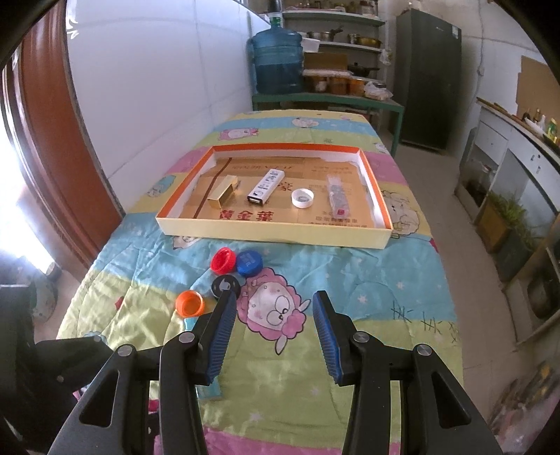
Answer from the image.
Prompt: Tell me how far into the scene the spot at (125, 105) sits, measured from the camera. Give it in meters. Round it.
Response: 0.27

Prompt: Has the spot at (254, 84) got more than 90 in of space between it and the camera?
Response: Nope

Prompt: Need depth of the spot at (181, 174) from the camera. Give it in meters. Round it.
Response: 0.40

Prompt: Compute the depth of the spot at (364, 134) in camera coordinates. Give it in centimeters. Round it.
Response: 51

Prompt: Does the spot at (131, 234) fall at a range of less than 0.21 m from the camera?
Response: Nope

